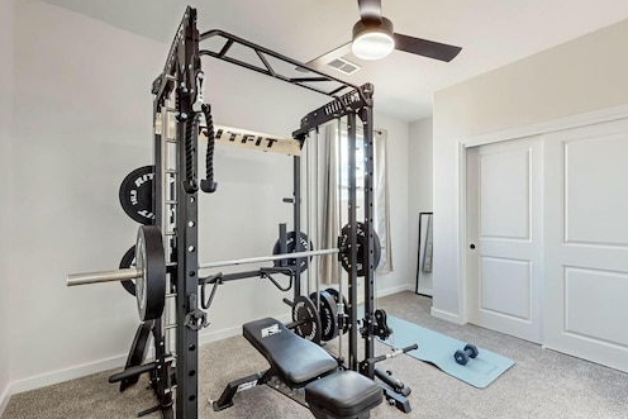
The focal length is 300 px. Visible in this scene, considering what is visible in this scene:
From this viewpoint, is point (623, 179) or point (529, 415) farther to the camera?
point (623, 179)

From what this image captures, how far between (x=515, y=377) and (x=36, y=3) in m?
4.58

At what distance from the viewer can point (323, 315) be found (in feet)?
8.09

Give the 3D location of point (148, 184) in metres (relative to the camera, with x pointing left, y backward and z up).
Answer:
(1.20, -2.20, 0.18)

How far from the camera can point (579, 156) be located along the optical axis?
2.68 m

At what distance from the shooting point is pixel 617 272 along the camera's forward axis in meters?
2.49

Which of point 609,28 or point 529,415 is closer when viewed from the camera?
point 529,415

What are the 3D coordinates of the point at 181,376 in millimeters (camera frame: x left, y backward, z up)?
(594, -1352, -753)

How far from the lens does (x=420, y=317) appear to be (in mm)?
3712

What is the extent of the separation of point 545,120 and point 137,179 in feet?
11.7

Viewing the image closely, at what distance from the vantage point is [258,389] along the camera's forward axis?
2205 millimetres

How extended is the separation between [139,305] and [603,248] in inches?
137

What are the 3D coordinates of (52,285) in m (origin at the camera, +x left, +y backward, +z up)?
(1.96, -2.27, -0.57)

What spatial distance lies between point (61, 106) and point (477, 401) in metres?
3.69

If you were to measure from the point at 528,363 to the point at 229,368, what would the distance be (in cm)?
252

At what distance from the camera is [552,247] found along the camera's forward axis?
2.84 m

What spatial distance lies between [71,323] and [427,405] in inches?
105

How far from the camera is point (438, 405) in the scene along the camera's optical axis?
198cm

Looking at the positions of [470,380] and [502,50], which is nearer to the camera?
[470,380]

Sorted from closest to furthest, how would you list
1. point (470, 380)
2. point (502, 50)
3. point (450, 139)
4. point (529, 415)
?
point (529, 415), point (470, 380), point (502, 50), point (450, 139)

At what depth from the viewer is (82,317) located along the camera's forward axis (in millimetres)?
2366

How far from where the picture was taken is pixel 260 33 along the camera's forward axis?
8.50 feet

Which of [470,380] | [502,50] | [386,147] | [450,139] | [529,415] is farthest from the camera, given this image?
[386,147]
